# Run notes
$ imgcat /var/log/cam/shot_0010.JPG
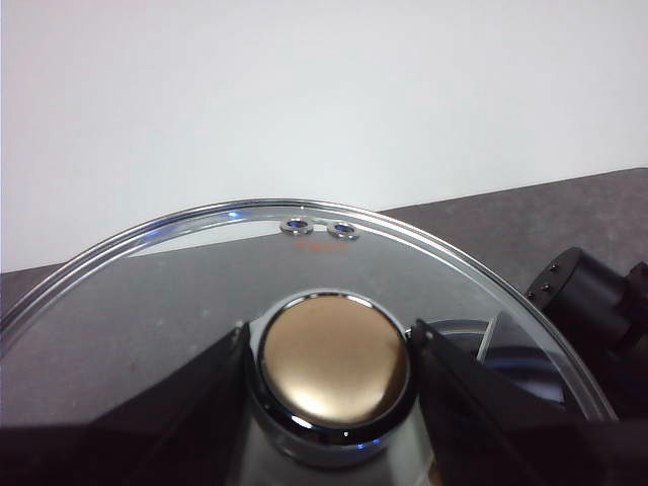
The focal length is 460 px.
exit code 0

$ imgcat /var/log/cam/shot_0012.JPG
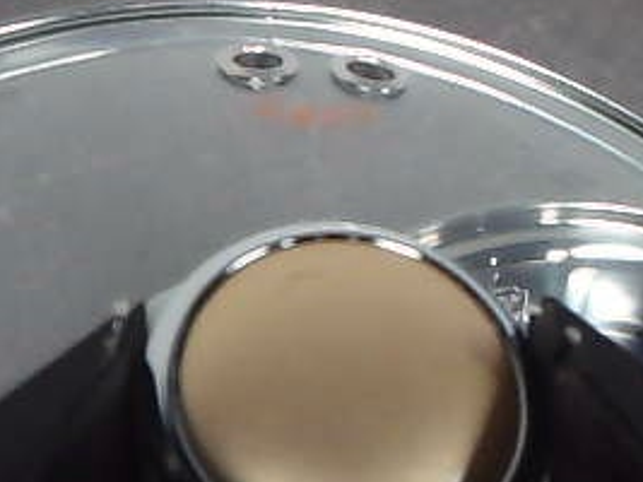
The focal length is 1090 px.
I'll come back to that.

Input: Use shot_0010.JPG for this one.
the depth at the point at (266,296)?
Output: 19.1 cm
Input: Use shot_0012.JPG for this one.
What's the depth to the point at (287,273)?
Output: 12.3 cm
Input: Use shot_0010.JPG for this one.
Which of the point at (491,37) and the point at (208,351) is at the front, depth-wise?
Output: the point at (208,351)
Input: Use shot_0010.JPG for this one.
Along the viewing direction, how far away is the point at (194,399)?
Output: 9.0 cm
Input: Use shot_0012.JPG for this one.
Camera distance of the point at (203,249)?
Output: 18.4 cm
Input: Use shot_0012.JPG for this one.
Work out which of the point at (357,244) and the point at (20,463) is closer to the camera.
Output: the point at (20,463)
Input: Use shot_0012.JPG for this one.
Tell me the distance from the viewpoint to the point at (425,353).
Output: 11.9 cm
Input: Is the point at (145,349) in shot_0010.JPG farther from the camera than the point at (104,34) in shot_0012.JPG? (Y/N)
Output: N
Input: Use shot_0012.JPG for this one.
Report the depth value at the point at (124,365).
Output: 11.7 cm
